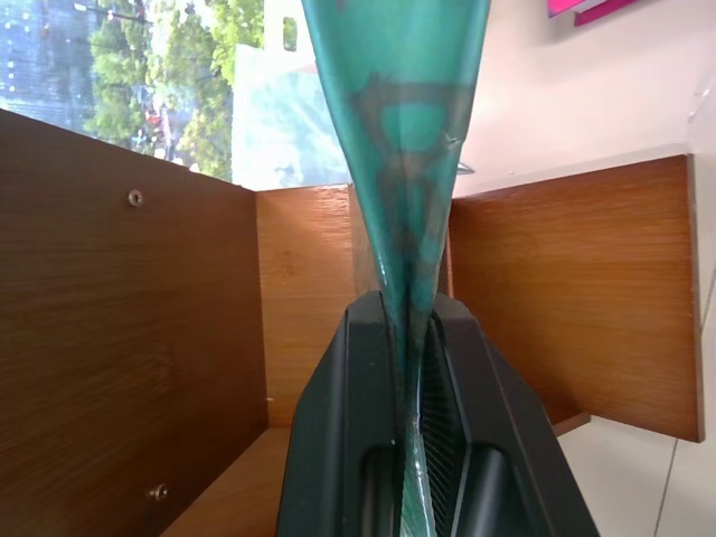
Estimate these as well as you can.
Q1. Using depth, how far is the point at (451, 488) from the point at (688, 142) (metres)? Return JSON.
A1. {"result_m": 0.253}

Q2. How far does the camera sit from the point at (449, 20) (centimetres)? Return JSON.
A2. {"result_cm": 8.5}

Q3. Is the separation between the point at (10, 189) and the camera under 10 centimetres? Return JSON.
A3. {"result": false}

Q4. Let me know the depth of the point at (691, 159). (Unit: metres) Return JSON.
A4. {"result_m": 0.226}

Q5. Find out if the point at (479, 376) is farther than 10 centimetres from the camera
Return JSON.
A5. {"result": false}

